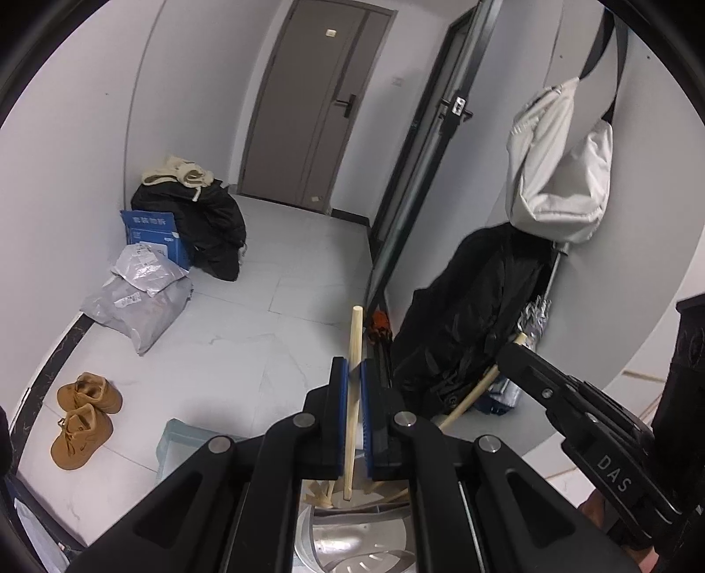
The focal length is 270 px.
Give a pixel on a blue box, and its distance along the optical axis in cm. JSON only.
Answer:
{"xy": [154, 234], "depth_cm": 87.5}

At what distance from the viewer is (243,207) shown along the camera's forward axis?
1940 millimetres

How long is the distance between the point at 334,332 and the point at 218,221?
694mm

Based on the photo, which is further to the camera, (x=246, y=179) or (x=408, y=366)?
(x=246, y=179)

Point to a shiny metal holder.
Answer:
[353,537]

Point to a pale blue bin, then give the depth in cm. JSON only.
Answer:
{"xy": [185, 444], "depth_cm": 26.2}

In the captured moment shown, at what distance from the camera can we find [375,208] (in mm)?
2266

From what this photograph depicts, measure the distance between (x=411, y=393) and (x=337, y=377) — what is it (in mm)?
473

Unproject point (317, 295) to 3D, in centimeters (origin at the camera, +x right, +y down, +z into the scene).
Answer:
(-17.3, -2.8, 133.0)

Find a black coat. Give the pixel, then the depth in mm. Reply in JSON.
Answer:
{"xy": [467, 317], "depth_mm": 408}

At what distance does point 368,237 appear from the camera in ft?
7.065

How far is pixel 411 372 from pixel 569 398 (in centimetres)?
44.1

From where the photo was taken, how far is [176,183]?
2.853ft

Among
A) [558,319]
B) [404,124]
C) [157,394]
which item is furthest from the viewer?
[404,124]

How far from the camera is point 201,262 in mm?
1174

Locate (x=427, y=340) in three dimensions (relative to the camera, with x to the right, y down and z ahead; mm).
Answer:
(139, 74, 486)

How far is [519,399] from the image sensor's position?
41.2cm

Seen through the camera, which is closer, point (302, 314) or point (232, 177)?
point (302, 314)

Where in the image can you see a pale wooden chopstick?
(356, 325)

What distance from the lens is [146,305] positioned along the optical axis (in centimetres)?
75.2

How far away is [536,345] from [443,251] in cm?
52.9

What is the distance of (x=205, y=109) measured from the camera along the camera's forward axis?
113.4cm
